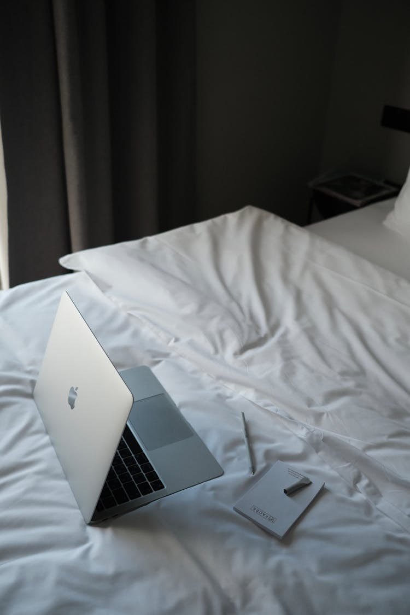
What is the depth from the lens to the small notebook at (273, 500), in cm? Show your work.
Edges: (301, 472), (256, 525)
Physical span parallel to the image plane ≈ 11.3 cm
Span in pixels = √((301 − 256)² + (525 − 472)²) = 70 px
Focal length ≈ 590 px
Distance from the camera = focal length × physical span ÷ span in pixels = 590 × 11.3 ÷ 70 = 95.2 cm
